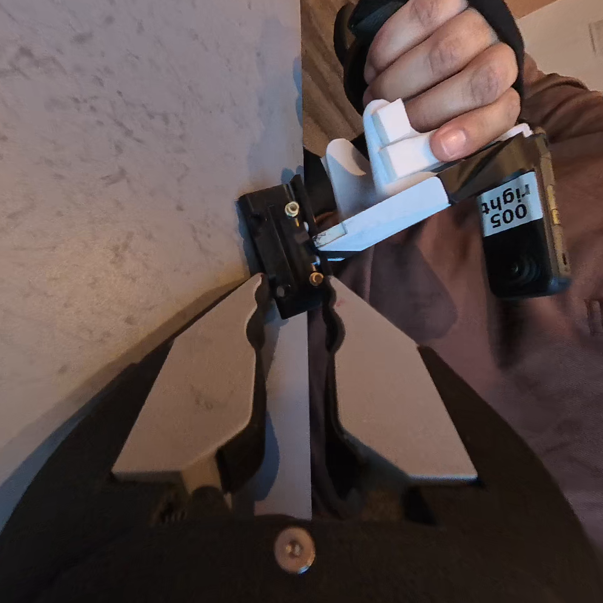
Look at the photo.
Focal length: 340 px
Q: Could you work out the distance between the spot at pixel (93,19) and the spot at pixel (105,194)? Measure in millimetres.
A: 56 millimetres
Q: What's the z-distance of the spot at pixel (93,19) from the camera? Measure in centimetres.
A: 10.7 centimetres
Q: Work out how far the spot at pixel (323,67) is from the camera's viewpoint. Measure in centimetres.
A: 201.4 centimetres
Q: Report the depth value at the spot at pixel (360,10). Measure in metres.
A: 0.195 metres
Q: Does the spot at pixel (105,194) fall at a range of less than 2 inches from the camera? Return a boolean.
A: false
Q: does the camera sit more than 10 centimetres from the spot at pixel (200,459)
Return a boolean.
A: false
